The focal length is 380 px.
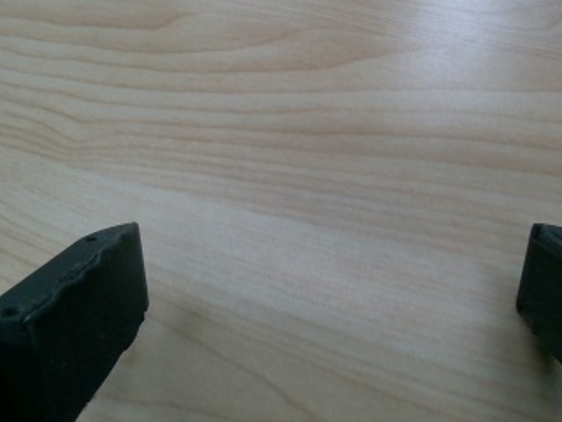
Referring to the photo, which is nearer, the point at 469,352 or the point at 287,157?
the point at 469,352

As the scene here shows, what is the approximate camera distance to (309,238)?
0.111 m

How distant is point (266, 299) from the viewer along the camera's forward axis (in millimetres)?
104

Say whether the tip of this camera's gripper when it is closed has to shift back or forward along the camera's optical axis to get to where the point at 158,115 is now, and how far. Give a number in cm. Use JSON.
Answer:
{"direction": "forward", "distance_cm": 3.0}

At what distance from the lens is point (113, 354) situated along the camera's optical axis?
0.252 feet

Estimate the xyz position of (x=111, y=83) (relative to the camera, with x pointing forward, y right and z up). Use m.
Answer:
(0.153, -0.066, 0.050)

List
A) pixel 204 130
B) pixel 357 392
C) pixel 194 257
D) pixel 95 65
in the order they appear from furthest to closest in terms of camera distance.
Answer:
pixel 95 65 → pixel 204 130 → pixel 194 257 → pixel 357 392

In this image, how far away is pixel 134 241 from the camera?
0.085 m

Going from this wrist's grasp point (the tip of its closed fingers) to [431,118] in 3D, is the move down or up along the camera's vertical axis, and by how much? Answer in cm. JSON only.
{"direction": "up", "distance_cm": 3.8}

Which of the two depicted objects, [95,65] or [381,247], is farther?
[95,65]

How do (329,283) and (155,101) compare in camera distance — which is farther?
(155,101)

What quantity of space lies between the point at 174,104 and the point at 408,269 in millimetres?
101

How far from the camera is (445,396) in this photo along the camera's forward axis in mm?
88

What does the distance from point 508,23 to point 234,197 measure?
125 millimetres

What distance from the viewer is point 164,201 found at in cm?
12.3

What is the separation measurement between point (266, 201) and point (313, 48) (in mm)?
70

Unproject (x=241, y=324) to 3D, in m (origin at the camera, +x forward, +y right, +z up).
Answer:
(0.102, -0.010, -0.030)

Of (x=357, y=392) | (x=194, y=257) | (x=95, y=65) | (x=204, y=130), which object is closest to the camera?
(x=357, y=392)

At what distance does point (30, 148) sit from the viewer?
0.141 metres

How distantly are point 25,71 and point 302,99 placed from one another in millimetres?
118

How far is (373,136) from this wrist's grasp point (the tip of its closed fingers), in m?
0.038

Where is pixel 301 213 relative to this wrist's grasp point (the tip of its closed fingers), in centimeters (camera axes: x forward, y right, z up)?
(0.3, -0.8, 0.6)

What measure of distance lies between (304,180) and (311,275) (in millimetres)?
31

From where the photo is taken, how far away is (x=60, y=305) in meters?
0.062

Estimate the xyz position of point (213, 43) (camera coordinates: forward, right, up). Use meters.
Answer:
(0.157, -0.027, 0.069)

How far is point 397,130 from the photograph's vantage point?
0.411 feet

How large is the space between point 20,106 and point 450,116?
16.1cm
